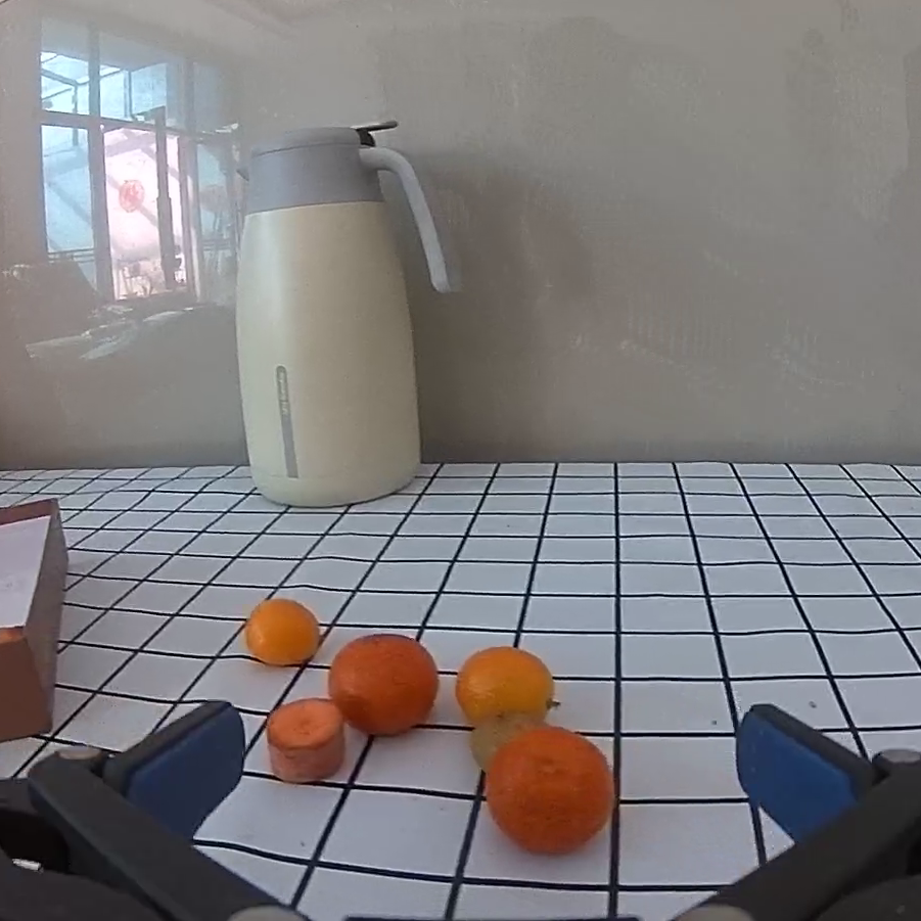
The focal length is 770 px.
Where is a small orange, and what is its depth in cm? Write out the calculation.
Position in the image: (282, 631)
Edge pixels: (281, 598), (281, 665)
Size in the image = 665 − 598 = 67 px
Physical size ≈ 3.0 cm
Distance = focal length × physical size / size in the image = 770 × 3.0 / 67 = 34.5 cm
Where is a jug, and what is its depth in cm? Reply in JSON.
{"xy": [327, 350], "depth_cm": 50.4}
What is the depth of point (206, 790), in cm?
10.9
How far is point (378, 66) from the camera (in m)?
0.552
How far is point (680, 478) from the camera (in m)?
0.567
